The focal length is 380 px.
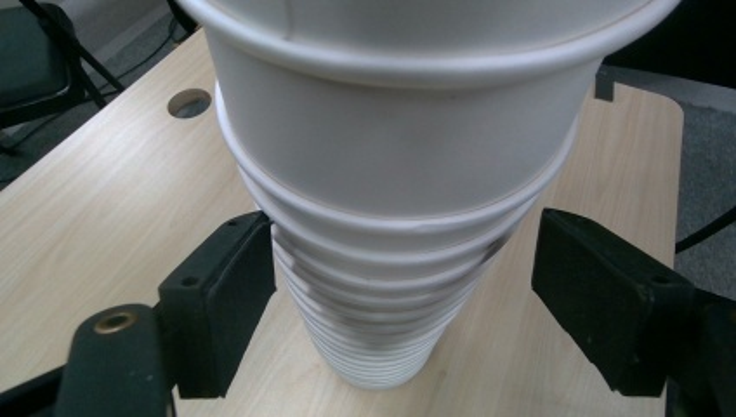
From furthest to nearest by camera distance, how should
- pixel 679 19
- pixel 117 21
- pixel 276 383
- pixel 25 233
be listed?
1. pixel 117 21
2. pixel 679 19
3. pixel 25 233
4. pixel 276 383

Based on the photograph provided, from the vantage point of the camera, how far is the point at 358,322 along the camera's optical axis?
0.137 meters

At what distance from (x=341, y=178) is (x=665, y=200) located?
41.7 centimetres

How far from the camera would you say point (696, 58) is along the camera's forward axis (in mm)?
1124

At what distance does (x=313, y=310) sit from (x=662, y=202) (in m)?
0.374

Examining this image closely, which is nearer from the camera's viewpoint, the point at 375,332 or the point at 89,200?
the point at 375,332

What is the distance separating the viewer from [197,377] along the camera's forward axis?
0.227 ft

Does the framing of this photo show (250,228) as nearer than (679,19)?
Yes

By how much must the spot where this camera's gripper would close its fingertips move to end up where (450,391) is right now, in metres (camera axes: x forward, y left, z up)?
(0.161, -0.051, -0.128)

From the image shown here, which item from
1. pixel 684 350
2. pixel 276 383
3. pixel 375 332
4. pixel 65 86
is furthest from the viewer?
pixel 65 86

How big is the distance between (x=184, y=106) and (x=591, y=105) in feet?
1.545

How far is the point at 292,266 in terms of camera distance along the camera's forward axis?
0.110m

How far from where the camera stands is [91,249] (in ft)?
1.095

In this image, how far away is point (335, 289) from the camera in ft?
0.323

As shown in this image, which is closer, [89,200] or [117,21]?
[89,200]

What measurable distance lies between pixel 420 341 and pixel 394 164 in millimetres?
127

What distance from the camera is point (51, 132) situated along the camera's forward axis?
1.278 meters

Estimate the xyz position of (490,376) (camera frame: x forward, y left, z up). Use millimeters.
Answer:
(279, -92, -125)

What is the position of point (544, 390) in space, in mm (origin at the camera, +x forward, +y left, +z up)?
(273, -130, -133)

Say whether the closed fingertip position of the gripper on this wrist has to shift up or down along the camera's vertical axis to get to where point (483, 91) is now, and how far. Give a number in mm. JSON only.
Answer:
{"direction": "up", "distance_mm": 22}

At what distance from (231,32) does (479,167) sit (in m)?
0.044

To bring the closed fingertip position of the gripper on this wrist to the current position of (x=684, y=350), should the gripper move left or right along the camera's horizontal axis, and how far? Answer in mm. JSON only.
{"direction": "right", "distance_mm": 45}

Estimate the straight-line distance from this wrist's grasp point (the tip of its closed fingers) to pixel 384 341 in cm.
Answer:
6.5

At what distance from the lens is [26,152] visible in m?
1.232

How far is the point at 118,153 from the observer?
1.284 feet

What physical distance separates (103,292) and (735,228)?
148.8 centimetres

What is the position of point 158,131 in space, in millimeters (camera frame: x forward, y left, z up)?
(408, 227, 84)
